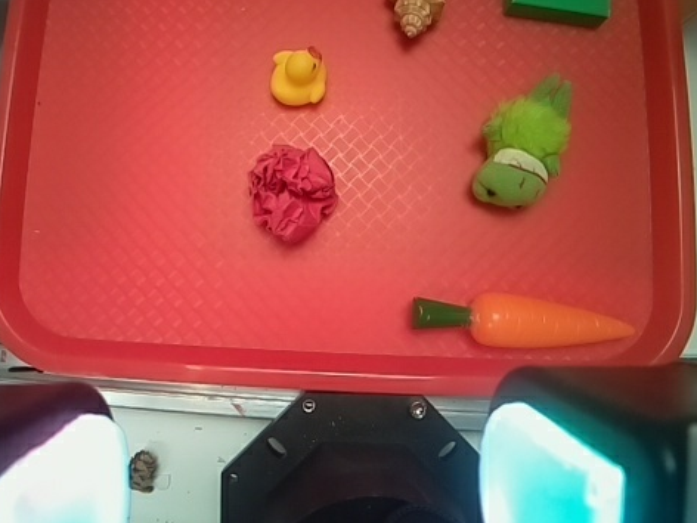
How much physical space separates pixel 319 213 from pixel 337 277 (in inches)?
1.61

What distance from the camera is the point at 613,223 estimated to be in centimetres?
29.6

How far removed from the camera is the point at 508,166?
26.2 centimetres

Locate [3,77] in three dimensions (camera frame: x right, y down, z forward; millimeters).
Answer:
(-207, -111, 259)

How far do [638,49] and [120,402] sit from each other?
0.380 m

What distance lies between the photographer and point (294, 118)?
0.283 meters

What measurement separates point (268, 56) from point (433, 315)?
17.9cm

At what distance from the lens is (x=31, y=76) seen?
0.881 ft

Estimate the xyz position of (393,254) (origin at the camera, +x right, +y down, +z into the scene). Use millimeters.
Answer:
(26, -4, 283)

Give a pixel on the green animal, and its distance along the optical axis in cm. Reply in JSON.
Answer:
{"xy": [522, 149], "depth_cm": 26.5}

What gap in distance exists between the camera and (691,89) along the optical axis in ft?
1.016

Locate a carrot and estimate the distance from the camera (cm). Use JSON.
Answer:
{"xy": [530, 319], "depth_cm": 27.2}

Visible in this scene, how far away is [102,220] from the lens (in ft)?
0.890

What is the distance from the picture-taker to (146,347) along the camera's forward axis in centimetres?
26.7

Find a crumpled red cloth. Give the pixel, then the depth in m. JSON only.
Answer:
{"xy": [291, 192], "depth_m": 0.252}

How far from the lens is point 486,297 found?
276 millimetres

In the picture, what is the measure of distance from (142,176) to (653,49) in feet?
1.046

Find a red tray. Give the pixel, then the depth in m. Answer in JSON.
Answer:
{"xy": [135, 305], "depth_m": 0.270}

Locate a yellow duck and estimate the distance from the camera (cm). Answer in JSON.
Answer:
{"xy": [297, 77], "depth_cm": 26.4}
